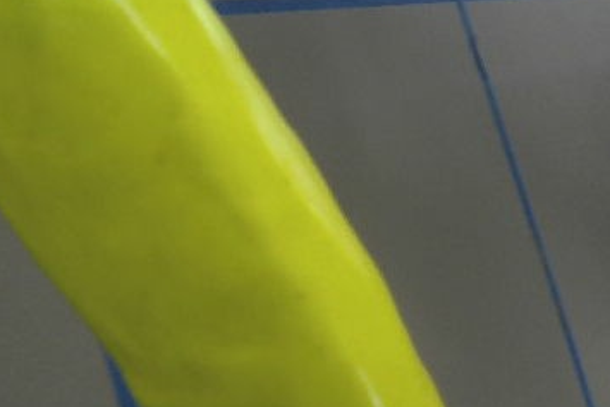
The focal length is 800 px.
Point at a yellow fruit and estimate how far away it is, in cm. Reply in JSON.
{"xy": [100, 98], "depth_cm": 11.9}
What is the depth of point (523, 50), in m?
0.728
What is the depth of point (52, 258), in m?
0.132
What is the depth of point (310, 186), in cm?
13.7
